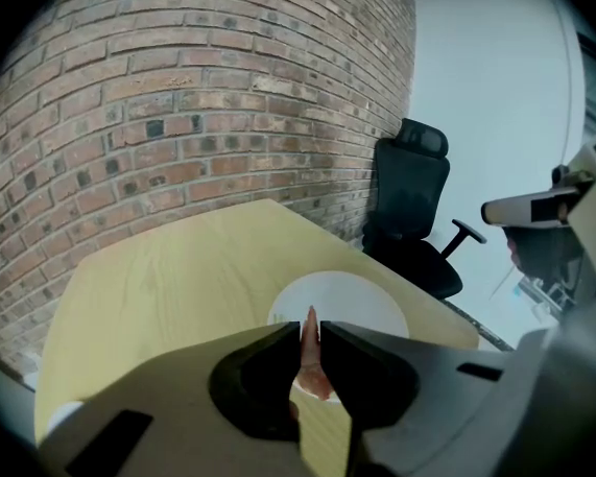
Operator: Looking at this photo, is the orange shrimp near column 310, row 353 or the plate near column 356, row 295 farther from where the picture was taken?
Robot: plate
